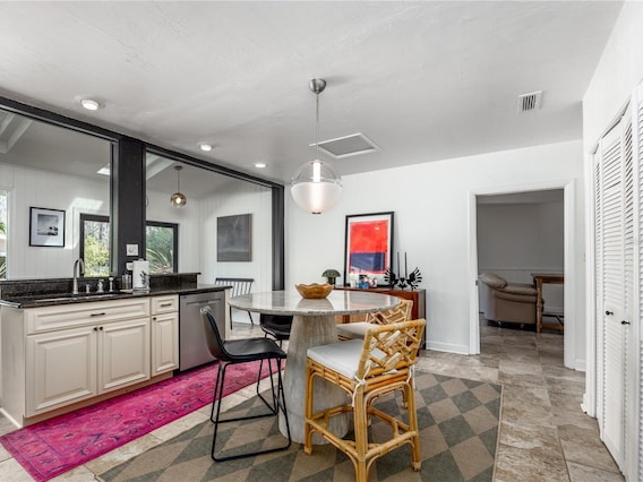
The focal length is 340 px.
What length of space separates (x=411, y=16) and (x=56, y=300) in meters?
2.94

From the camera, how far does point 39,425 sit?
2300 millimetres

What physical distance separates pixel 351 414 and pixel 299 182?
168 cm

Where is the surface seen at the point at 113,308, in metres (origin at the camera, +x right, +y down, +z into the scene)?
(-1.72, 0.56, 2.77)

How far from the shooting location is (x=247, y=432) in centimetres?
226

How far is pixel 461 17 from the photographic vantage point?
1.84m

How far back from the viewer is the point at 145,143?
3.56 meters

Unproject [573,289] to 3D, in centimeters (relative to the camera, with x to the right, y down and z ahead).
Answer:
(266, 51, 376)

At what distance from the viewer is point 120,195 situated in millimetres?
3226

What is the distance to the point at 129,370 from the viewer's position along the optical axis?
113 inches

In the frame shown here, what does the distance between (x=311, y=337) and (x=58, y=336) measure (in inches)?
73.6

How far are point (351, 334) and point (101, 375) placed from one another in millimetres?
2010

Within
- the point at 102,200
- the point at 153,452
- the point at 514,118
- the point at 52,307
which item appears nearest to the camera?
the point at 153,452

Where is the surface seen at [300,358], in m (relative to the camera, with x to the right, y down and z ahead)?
(-0.14, 0.75, 2.20)

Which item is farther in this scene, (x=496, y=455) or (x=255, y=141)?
(x=255, y=141)

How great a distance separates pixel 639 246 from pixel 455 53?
1.43 metres

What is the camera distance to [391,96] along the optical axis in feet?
8.90

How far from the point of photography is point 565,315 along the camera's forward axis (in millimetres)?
3852

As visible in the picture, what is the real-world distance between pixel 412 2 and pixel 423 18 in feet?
0.49

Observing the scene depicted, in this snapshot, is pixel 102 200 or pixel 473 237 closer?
pixel 473 237

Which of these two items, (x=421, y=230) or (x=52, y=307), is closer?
(x=52, y=307)

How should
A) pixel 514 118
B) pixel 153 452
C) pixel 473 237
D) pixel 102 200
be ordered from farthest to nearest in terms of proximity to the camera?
pixel 102 200
pixel 473 237
pixel 514 118
pixel 153 452

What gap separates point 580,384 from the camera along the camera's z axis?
10.6 ft
